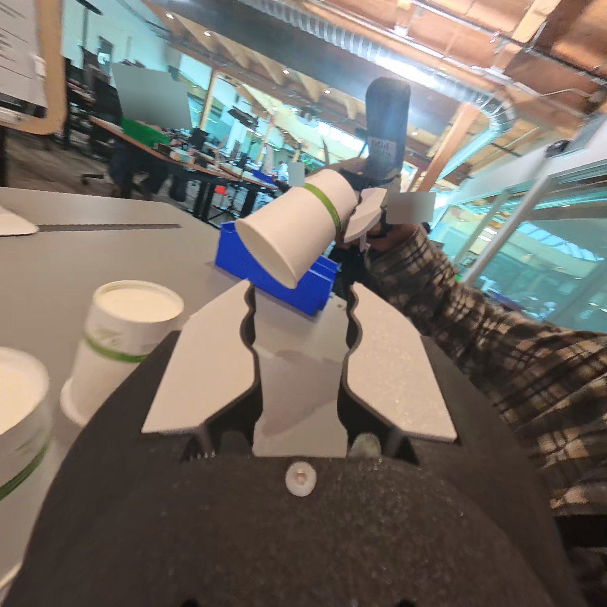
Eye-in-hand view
What's the camera depth reading for the held cup located at (296, 226) (millimeters)? A rough figure will do. Spell it out.

two hundred thirty millimetres

How far into the scene is the plaid sleeve located at (492, 361), counting from the camera (millimeters)? A rough figure will do. Spell it out.

three hundred seventy-seven millimetres

hey which is further back, the spot at (138, 139) or the spot at (325, 225)

the spot at (138, 139)

